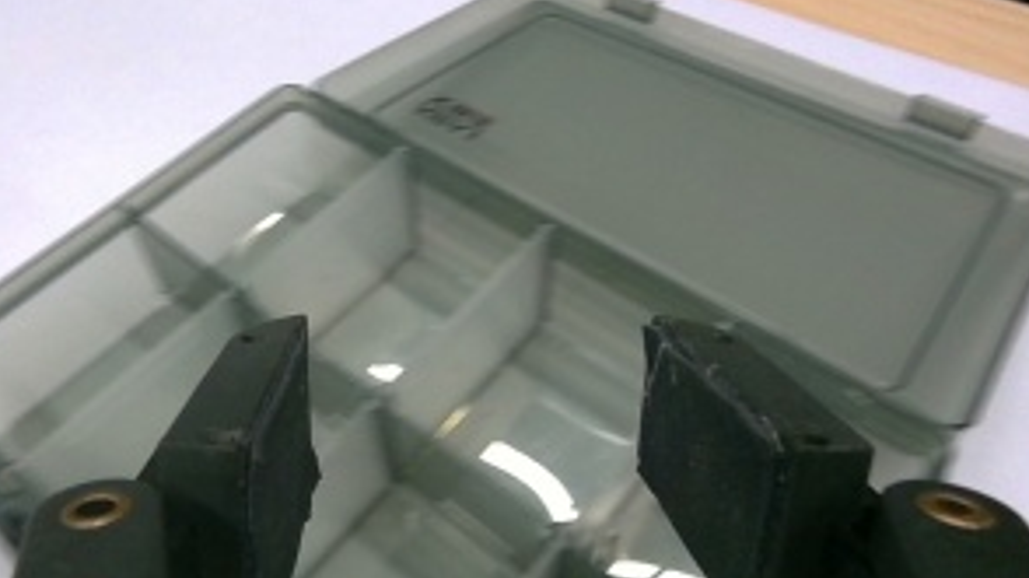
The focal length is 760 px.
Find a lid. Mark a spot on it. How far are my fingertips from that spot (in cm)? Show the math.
Where the fingertips would meet: pixel (475, 372), depth ≈ 11.2 cm
Lid: pixel (831, 201), depth ≈ 23.8 cm
Forward = object depth − fingertip depth = 23.8 − 11.2 = 12.6 cm
Right of the fingertips ≈ 12.2 cm
Down from the fingertips ≈ -4.6 cm
Straight-line distance = √(forward² + right² + down²) = √(12.6² + 12.2² + (-4.6)²) = 18.1 cm
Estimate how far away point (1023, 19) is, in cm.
32.9
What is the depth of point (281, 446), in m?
0.082
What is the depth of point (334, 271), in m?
0.215
